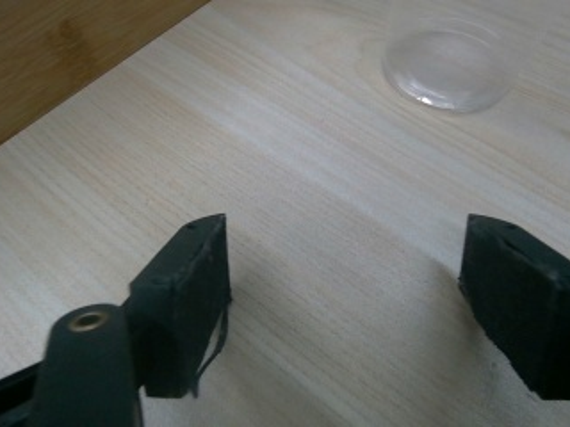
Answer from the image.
Query: Say the depth of the spot at pixel <18, 273>.
Result: 11.7 cm
Query: how far between the spot at pixel <385, 70> and the spot at pixel <467, 337>
Result: 10.2 cm
Query: need distance the spot at pixel <522, 52> to the spot at pixel <538, 114>
Result: 2.9 cm
